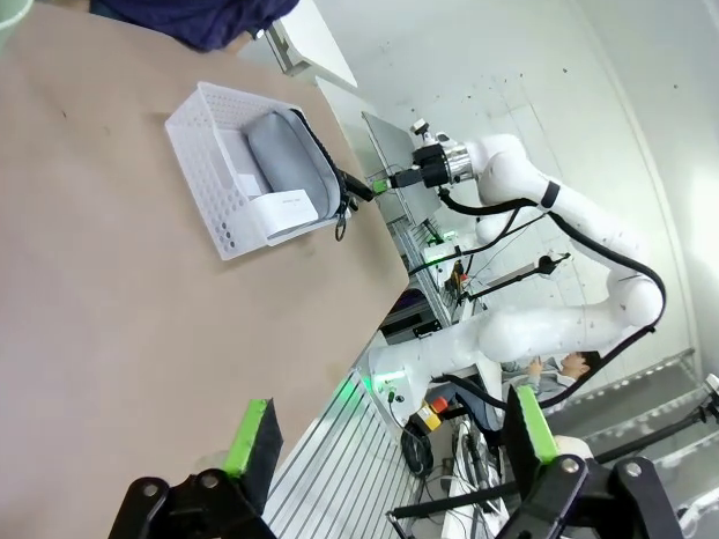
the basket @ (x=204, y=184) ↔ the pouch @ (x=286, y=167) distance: 0.187 meters
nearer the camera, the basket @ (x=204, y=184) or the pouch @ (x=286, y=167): the basket
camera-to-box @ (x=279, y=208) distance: 0.501 meters
